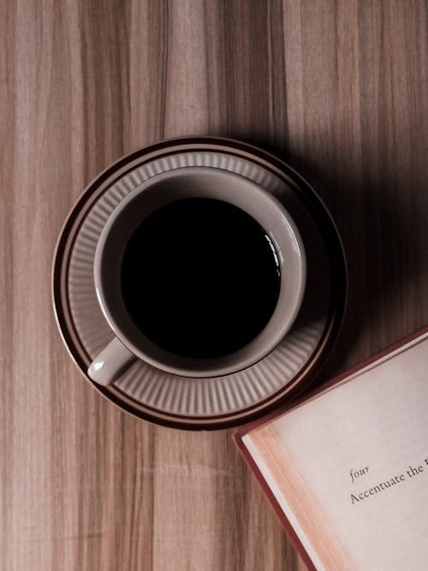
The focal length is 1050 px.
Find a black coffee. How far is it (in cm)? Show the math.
Position in the image: (200, 277)
Edge pixels: (154, 212), (246, 342)
Span in pixels = sqrt((246 - 154)^2 + (342 - 212)^2) = 159 px
Physical span: about 7.6 cm
Depth = focal length * physical span / span in pixels = 1050 * 7.6 / 159 = 50.2 cm
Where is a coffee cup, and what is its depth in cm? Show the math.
Position in the image: (205, 272)
Edge pixels: (90, 377), (275, 199)
Span in pixels = sqrt((275 - 90)^2 + (377 - 199)^2) = 257 px
Physical span: about 12.0 cm
Depth = focal length * physical span / span in pixels = 1050 * 12.0 / 257 = 49.0 cm
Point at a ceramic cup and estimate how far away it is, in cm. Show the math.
Position in the image: (117, 246)
Edge pixels: (88, 371), (271, 196)
Span in pixels = sqrt((271 - 88)^2 + (371 - 196)^2) = 253 px
Physical span: about 11.2 cm
Depth = focal length * physical span / span in pixels = 1050 * 11.2 / 253 = 46.5 cm
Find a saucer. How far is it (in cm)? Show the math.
Position in the image: (215, 389)
Edge pixels: (71, 212), (320, 364)
Span in pixels = sqrt((320 - 71)^2 + (364 - 212)^2) = 292 px
Physical span: about 13.8 cm
Depth = focal length * physical span / span in pixels = 1050 * 13.8 / 292 = 49.6 cm
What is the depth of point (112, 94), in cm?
52.0
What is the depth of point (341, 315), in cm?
49.5
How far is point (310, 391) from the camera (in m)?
0.50
